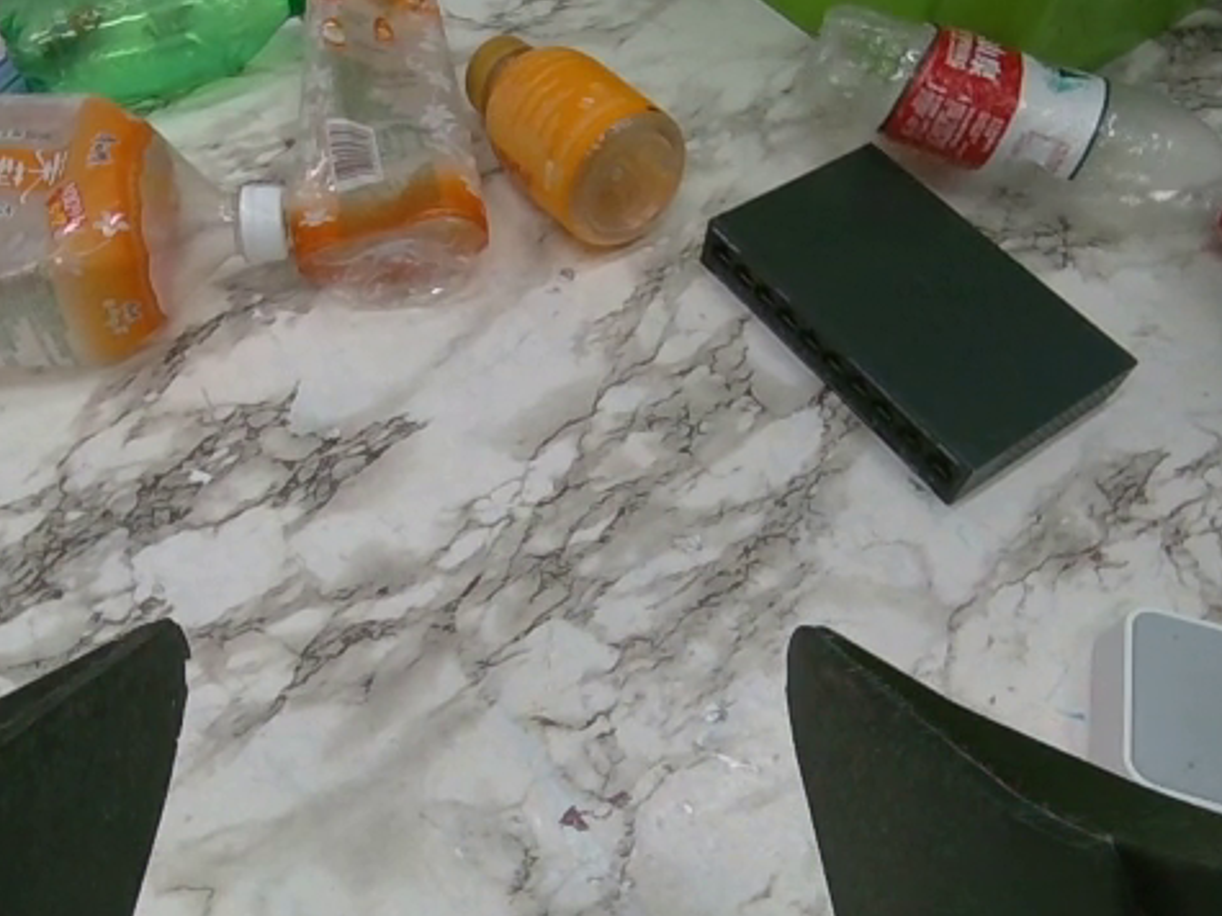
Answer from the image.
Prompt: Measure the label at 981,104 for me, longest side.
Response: 8.2cm

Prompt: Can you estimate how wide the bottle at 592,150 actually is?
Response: 6.1cm

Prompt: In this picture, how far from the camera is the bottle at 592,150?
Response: 41.6cm

